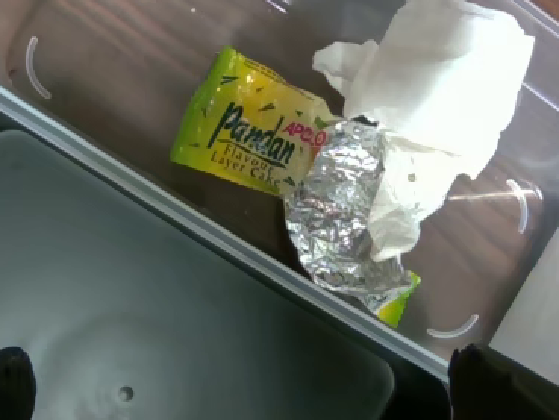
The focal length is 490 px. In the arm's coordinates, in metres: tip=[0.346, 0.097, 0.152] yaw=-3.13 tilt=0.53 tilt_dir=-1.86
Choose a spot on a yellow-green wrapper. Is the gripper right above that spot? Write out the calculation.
Yellow-green wrapper: pixel (252, 135)
Going straight down, the gripper lands at: (188, 278)
Gap right in the image ≈ 0.027 m
Gap up in the image ≈ 0.069 m
Image right, in the arm's axes = (cos(yaw), sin(yaw)) = (cos(-3.13), sin(-3.13)) = (-1.000, -0.012)
Image up, in the arm's axes = (-sin(yaw), cos(yaw)) = (0.012, -1.000)
Move = gap right · image right + gap up · image up = 0.027 · (-1.000, -0.012) + 0.069 · (0.012, -1.000) = (-0.026, -0.069) m
New position = tip + move = (0.346, 0.097) + (-0.026, -0.069) = (0.320, 0.028) m
Length of the move = √((-0.026)² + (-0.069)²) = 0.074 m
Lined up (within 0.02 m)? 0.074 ≥ 0.02, so no
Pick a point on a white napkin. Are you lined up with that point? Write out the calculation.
White napkin: pixel (430, 82)
Going straight down, the gripper lands at: (188, 278)
Gap right in the image ≈ 0.093 m
Gap up in the image ≈ 0.086 m
Image right, in the arm's axes = (cos(yaw), sin(yaw)) = (cos(-3.13), sin(-3.13)) = (-1.000, -0.012)
Image up, in the arm's axes = (-sin(yaw), cos(yaw)) = (0.012, -1.000)
Move = gap right · image right + gap up · image up = 0.093 · (-1.000, -0.012) + 0.086 · (0.012, -1.000) = (-0.092, -0.087) m
New position = tip + move = (0.346, 0.097) + (-0.092, -0.087) = (0.254, 0.010) m
Length of the move = √((-0.092)² + (-0.087)²) = 0.127 m
Lined up (within 0.02 m)? 0.127 ≥ 0.02, so no
